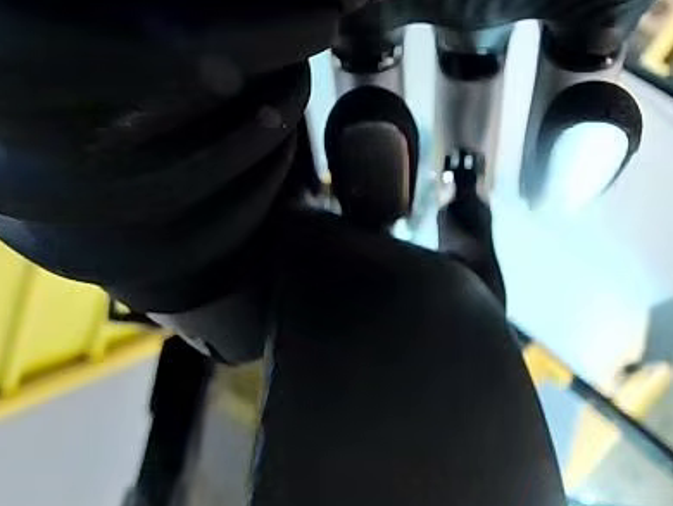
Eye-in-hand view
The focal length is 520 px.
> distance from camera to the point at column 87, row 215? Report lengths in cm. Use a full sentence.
The point at column 87, row 215 appears at a camera distance of 7.0 centimeters.
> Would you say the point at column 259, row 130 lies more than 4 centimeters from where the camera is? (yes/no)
yes
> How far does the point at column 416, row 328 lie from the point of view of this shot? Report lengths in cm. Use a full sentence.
Looking through the camera, the point at column 416, row 328 is about 8.5 centimeters away.
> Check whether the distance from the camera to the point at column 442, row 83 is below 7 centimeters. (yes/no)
no
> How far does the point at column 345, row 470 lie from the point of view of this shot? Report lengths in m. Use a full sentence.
From where the picture was taken, the point at column 345, row 470 is about 0.069 meters away.
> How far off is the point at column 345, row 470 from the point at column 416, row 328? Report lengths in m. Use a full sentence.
Between the point at column 416, row 328 and the point at column 345, row 470, the distance is 0.025 meters.
